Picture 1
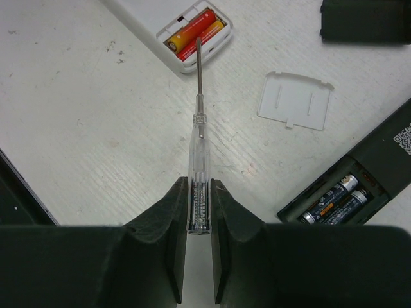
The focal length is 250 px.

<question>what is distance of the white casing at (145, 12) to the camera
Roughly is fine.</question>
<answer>20 centimeters</answer>
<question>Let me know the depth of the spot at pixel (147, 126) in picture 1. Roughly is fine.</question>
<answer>19 centimeters</answer>
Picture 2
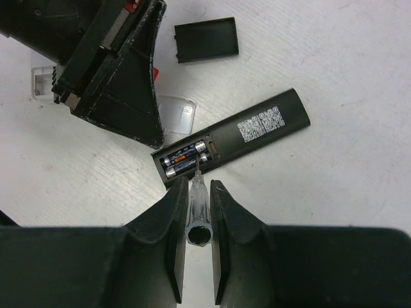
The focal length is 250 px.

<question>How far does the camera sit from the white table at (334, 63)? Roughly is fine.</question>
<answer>25 centimeters</answer>
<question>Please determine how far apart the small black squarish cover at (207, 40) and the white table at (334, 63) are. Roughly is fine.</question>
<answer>13 centimeters</answer>
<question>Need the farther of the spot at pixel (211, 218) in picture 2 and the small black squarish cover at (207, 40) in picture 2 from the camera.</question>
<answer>the small black squarish cover at (207, 40) in picture 2</answer>
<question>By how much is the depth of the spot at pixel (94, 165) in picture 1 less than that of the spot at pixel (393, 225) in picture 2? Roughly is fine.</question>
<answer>4 centimeters</answer>
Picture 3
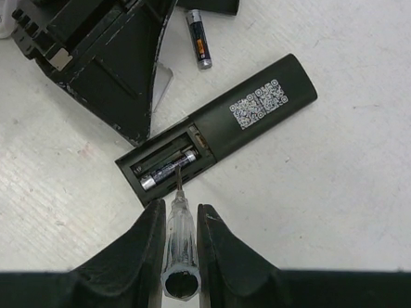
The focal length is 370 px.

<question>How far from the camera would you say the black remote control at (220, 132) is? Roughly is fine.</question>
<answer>26 centimeters</answer>
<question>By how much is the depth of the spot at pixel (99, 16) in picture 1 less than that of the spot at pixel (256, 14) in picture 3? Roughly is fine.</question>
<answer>7 centimeters</answer>
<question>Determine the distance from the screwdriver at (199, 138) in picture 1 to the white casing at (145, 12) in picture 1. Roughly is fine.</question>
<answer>12 centimeters</answer>
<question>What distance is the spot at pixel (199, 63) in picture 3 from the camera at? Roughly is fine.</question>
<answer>27 centimeters</answer>
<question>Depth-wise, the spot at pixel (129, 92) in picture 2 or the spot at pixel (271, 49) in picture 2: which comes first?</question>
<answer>the spot at pixel (129, 92) in picture 2</answer>
